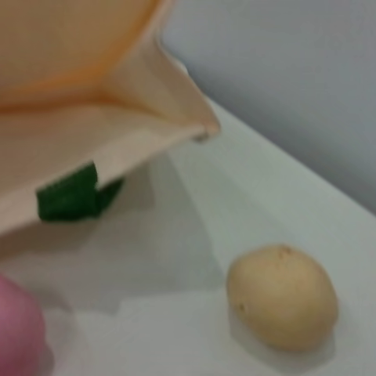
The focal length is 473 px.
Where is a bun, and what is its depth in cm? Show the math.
Location: (282, 296)
Opposite edges: (254, 333), (312, 258)
Size in pixels = √((312 − 254)² + (333 − 258)²) = 95 px
True size ≈ 5.8 cm
Depth = focal length × true size ÷ size in pixels = 473 × 5.8 ÷ 95 = 28.9 cm
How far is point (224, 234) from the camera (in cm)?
37.1
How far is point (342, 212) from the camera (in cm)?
39.8
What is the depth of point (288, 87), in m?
0.482
